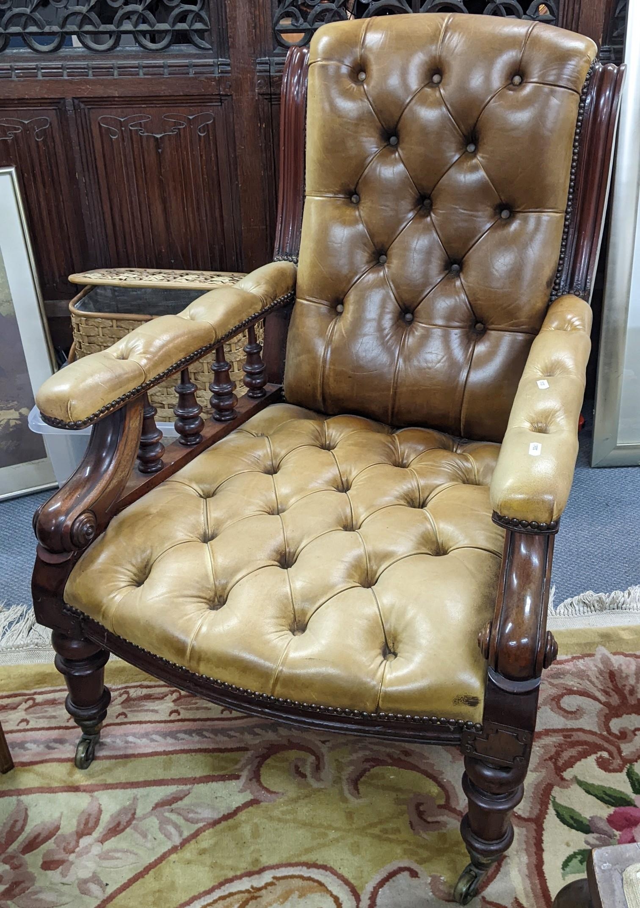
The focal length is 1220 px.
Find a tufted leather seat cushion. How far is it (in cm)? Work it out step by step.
Location: (312, 564)
Edge pixels: (80, 560), (497, 567)
Size in pixels = √((497 − 80)² + (567 − 560)²) = 417 px
True size ≈ 52.3 cm
Depth = focal length × true size / size in pixels = 1220 × 52.3 / 417 = 153.0 cm
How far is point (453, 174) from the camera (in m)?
1.746
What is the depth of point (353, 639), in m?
1.431
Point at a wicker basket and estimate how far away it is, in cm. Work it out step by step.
Location: (142, 304)
Edge pixels: (69, 279), (241, 364)
Size in pixels = √((241 − 69)² + (364 − 279)²) = 192 px
True size ≈ 36.7 cm
Depth = focal length × true size / size in pixels = 1220 × 36.7 / 192 = 233.2 cm
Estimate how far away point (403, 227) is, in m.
1.789
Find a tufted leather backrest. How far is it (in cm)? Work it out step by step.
Location: (430, 213)
Edge pixels: (394, 423), (467, 16)
Size in pixels = √((467 − 394)² + (423 − 16)²) = 413 px
True size ≈ 59.5 cm
Depth = focal length × true size / size in pixels = 1220 × 59.5 / 413 = 175.8 cm
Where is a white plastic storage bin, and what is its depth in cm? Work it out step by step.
Location: (73, 443)
Edge pixels: (47, 445), (176, 436)
Size in pixels = √((176 − 47)² + (445 − 436)²) = 129 px
True size ≈ 24.2 cm
Depth = focal length × true size / size in pixels = 1220 × 24.2 / 129 = 228.9 cm
